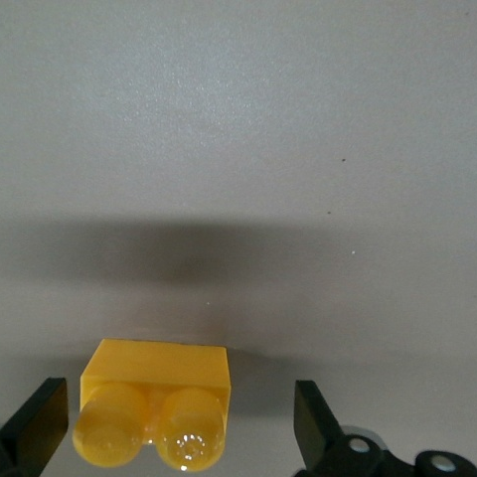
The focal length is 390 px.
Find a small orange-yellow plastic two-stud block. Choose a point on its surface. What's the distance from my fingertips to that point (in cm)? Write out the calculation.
Where the fingertips would meet: at (182, 388), depth: about 16.4 cm
Small orange-yellow plastic two-stud block: at (156, 393), depth: about 16.5 cm
Forward = object depth - fingertip depth = 16.5 - 16.4 = 0.1 cm
Right of the fingertips: about -1.1 cm
Down from the fingertips: about 0.2 cm
Total distance = sqrt(forward^2 + right^2 + down^2) = sqrt(0.1^2 + (-1.1)^2 + 0.2^2) = 1.1 cm
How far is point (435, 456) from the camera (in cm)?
9.8
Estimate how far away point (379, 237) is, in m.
0.190
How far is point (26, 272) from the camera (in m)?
0.187
